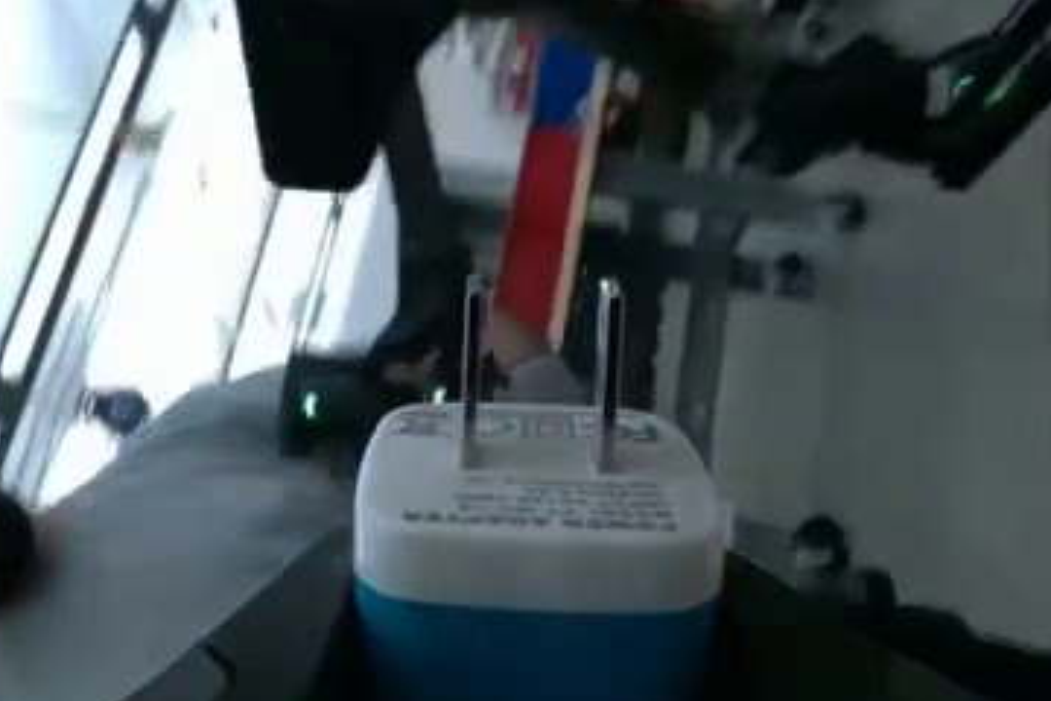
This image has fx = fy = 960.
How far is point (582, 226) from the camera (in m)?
3.32
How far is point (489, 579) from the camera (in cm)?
7.8
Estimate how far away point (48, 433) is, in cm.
279.6
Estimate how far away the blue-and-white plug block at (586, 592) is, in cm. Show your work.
Physical size ≈ 3.0 cm
Edge pixels: (358, 582), (717, 598)
Size in the image = √((717 − 358)² + (598 − 582)²) = 359 px
Depth = focal length × physical size ÷ size in the image = 960 × 3.0 ÷ 359 = 8.0 cm
